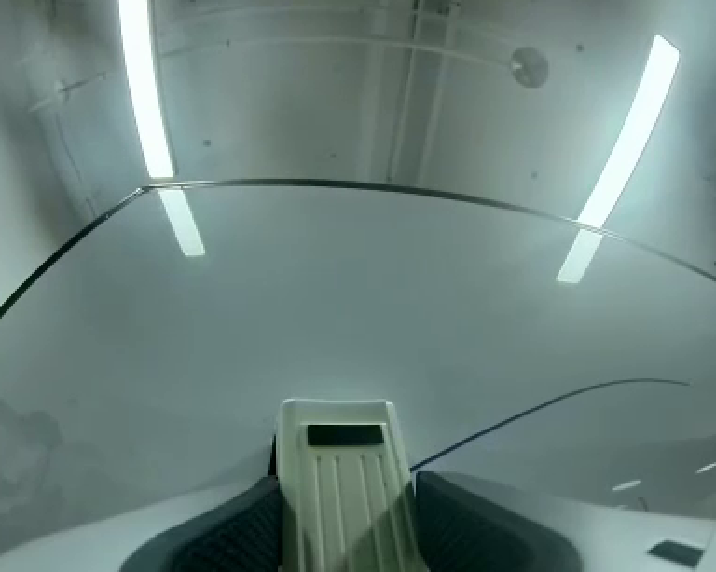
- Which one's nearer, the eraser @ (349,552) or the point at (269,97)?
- That's the eraser @ (349,552).
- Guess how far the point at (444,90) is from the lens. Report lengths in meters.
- The point at (444,90) sits about 1.776 m away.
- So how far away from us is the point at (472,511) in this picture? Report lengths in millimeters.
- Looks like 57 mm.
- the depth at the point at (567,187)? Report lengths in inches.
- Its depth is about 86.5 in.
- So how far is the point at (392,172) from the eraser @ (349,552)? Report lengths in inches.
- About 87.7 in.
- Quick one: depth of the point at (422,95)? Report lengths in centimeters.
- About 175.2 cm from the camera.
